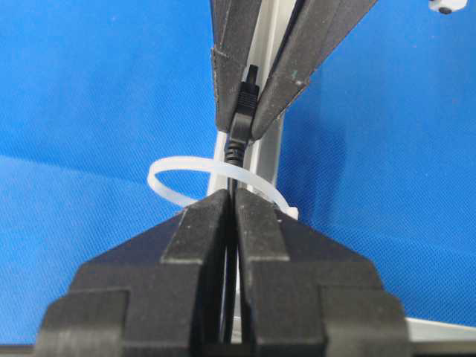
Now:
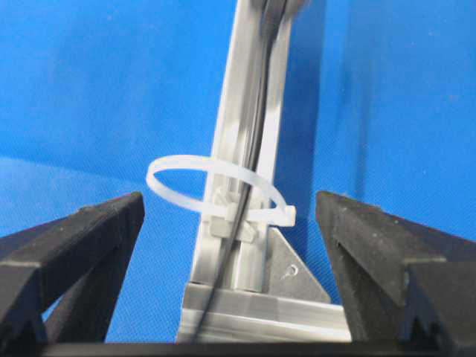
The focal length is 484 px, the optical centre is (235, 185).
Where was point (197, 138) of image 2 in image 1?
[199, 139]
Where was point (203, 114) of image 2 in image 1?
[205, 115]
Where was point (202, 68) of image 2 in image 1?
[204, 68]
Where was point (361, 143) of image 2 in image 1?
[362, 144]
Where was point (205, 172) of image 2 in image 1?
[207, 173]
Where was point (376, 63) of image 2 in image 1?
[378, 64]
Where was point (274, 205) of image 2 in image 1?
[275, 206]
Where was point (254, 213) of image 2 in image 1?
hidden
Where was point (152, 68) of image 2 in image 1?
[154, 68]
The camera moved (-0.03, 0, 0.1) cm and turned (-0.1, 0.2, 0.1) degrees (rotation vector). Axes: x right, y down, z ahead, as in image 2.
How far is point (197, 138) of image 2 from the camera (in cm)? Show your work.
In image 1: (199, 139)
Lens distortion: small
Without the rotation = (199, 139) rotated by (0.1, -0.2, -0.1) degrees = (197, 138)
Disparity in x = 197 − 197 = 0 px, too small to triangulate
Estimated depth ≈ 25.5 cm
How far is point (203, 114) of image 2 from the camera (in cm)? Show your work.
In image 1: (205, 115)
Lens distortion: small
Without the rotation = (205, 115) rotated by (0.1, -0.2, -0.1) degrees = (203, 114)
Disparity in x = 203 − 203 = 0 px, too small to triangulate
Estimated depth ≈ 26.1 cm
